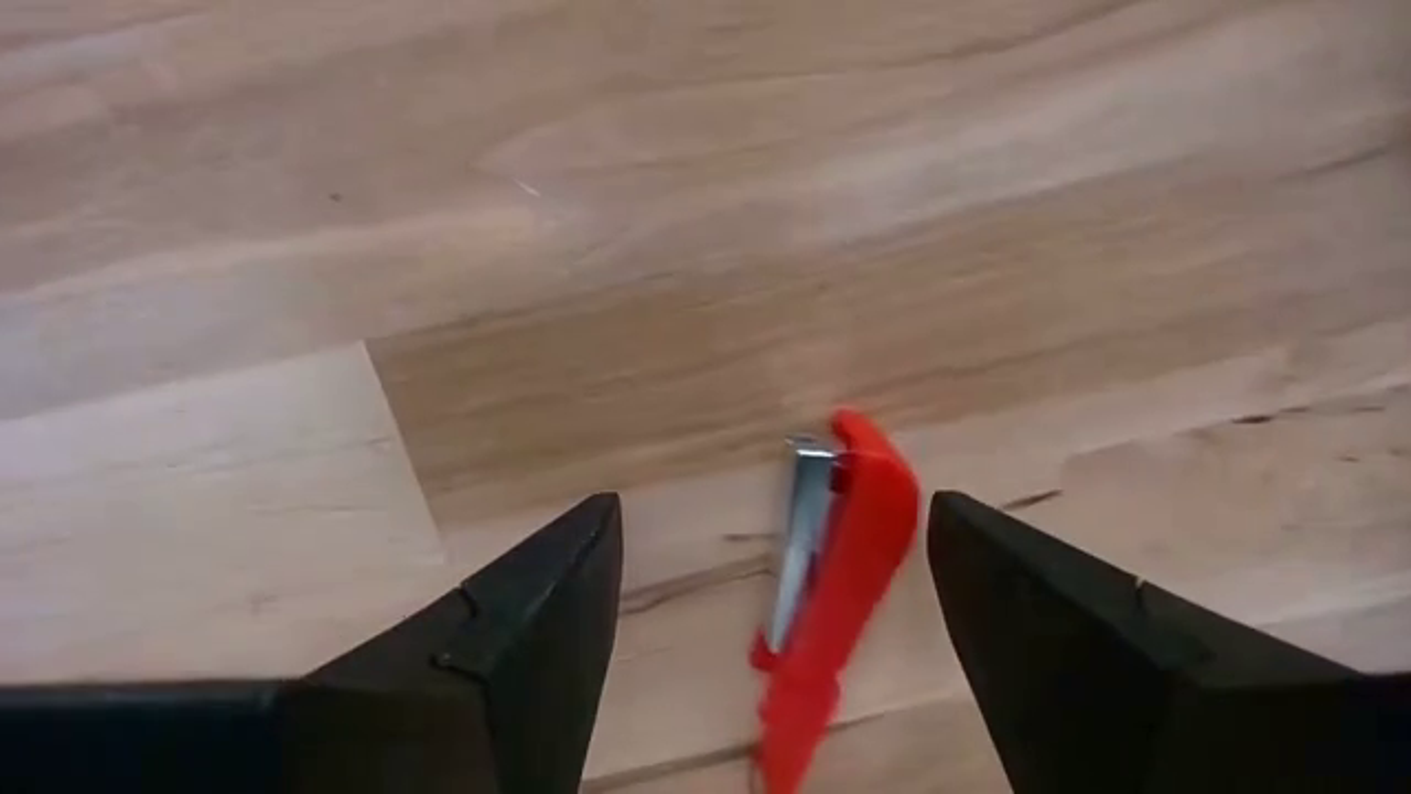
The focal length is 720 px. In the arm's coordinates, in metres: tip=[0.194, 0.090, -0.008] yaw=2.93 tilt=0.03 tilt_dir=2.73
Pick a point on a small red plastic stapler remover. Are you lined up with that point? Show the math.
Small red plastic stapler remover: at (854, 506)
Where the gripper would land: (786, 508)
Offset right in the picture: about 0.011 m
Offset up in the picture: about 0.000 m
Picture right, in the arm's axes = (cos(yaw), sin(yaw)) = (cos(2.93), sin(2.93)) = (-0.978, 0.210)
Picture up, in the arm's axes = (-sin(yaw), cos(yaw)) = (-0.210, -0.978)
Move = offset right * picture right + offset up * picture up = 0.011 * (-0.978, 0.210) + 0.000 * (-0.210, -0.978) = (-0.011, 0.002) m
Goal = tip + move = (0.194, 0.090) + (-0.011, 0.002) = (0.183, 0.092) m
Distance to move = sqrt((-0.011)^2 + 0.002^2) = 0.011 m
Lined up (within 0.02 m)? 0.011 < 0.02, so yes
